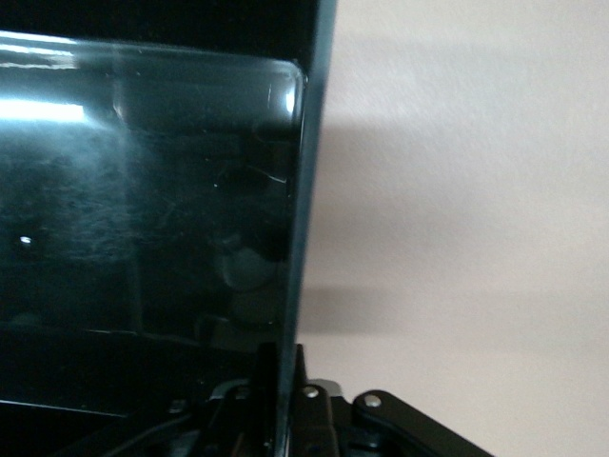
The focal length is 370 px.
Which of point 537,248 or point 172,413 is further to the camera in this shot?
point 537,248

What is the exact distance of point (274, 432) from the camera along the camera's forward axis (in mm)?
120

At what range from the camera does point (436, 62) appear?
167 millimetres

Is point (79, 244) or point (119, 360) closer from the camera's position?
point (79, 244)

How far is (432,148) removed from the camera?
178 millimetres

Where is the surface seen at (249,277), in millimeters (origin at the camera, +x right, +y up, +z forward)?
(-31, -26, 201)

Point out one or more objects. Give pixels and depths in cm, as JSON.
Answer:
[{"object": "black box", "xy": [298, 219], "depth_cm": 10.5}]

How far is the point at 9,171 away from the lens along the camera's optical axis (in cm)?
18.6

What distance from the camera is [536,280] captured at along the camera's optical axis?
194 millimetres

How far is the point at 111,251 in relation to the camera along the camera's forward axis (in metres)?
0.201

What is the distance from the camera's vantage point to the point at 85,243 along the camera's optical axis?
199 millimetres

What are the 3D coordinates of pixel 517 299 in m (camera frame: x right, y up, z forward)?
(0.113, -0.037, 0.197)

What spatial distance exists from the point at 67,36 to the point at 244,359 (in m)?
0.187

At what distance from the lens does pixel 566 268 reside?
7.52 inches

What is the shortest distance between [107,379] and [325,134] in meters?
0.199

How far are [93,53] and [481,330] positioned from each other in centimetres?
24.1

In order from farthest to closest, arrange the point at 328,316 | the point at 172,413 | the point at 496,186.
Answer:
the point at 328,316 → the point at 496,186 → the point at 172,413

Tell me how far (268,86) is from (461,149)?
0.096 meters
